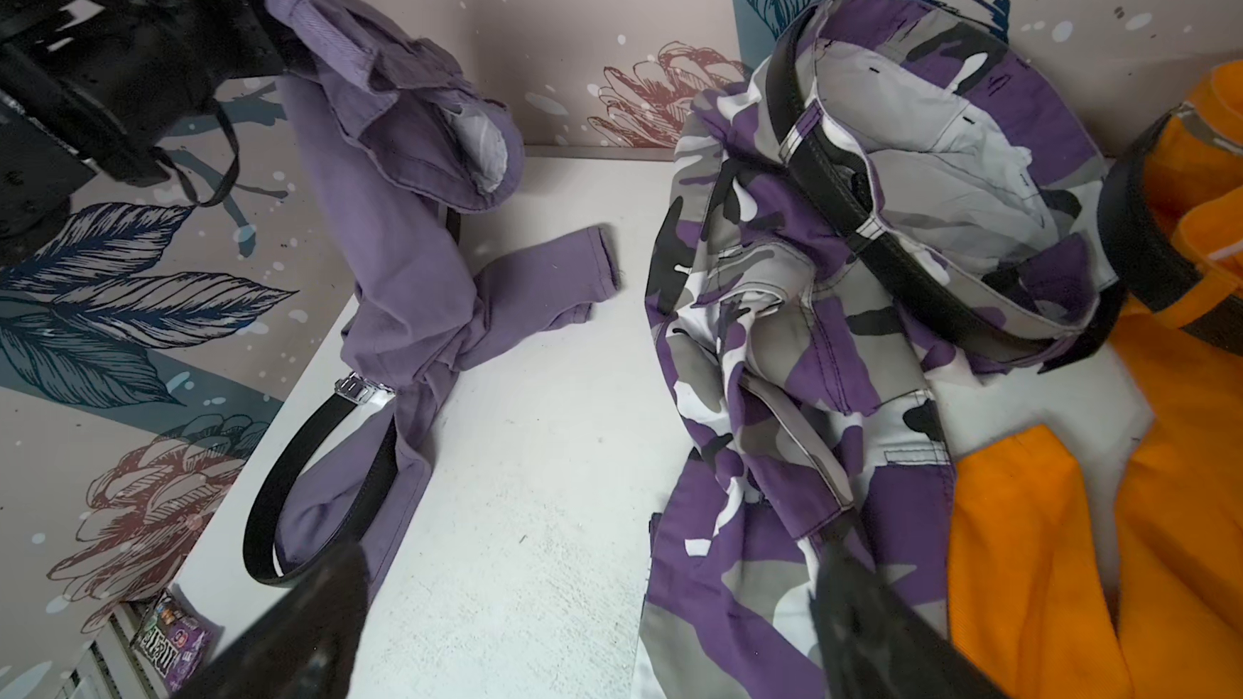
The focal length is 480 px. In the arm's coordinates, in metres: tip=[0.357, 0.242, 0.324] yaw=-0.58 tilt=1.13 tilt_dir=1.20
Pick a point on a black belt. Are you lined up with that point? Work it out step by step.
Black belt: at (812, 157)
Where the gripper would land, going straight down: (764, 635)
Error right in the image ≈ 0.096 m
Error up in the image ≈ 0.249 m
Image right, in the arm's axes = (cos(yaw), sin(yaw)) = (cos(-0.58), sin(-0.58)) = (0.836, -0.548)
Image up, in the arm's axes = (-sin(yaw), cos(yaw)) = (0.548, 0.836)
Move = error right * image right + error up * image up = 0.096 * (0.836, -0.548) + 0.249 * (0.548, 0.836) = (0.217, 0.156) m
Target = tip + move = (0.357, 0.242) + (0.217, 0.156) = (0.574, 0.398) m
Distance to move = sqrt(0.217^2 + 0.156^2) = 0.267 m
Lined up (within 0.02 m)? 0.267 >= 0.02, so no
